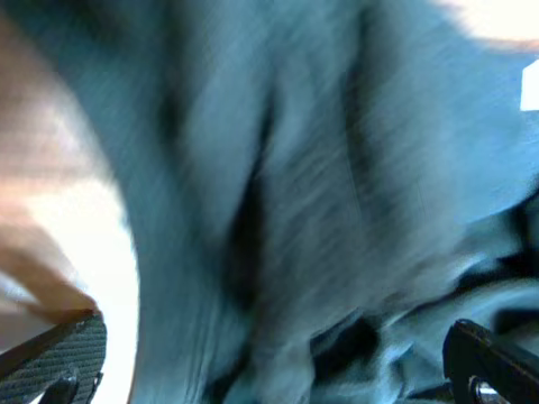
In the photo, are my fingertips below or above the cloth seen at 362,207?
below
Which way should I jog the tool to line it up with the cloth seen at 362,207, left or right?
right
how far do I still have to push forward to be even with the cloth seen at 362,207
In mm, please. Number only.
26
